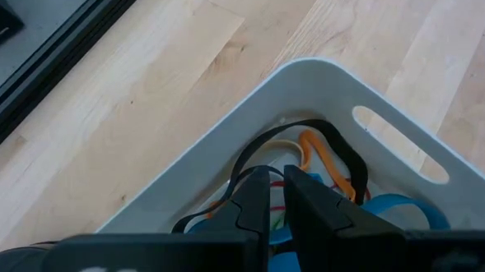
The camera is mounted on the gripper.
How much space is there between your fingertips and the bin @ [338, 91]? Answer in a sentence. -> The bin @ [338, 91] sits 6.8 cm from the gripper's fingertips.
